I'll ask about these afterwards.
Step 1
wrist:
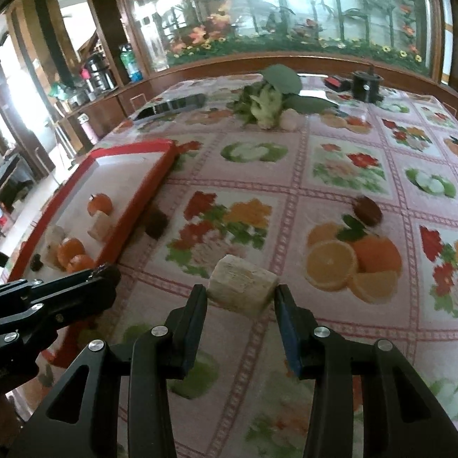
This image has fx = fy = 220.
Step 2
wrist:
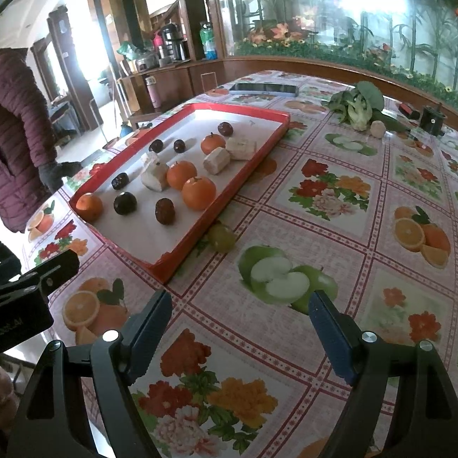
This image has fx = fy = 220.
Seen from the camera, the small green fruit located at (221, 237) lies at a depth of eighteen centimetres.
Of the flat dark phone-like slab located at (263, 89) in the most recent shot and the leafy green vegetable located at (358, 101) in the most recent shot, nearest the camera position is the leafy green vegetable.
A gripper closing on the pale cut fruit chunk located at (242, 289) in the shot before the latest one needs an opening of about three centimetres.
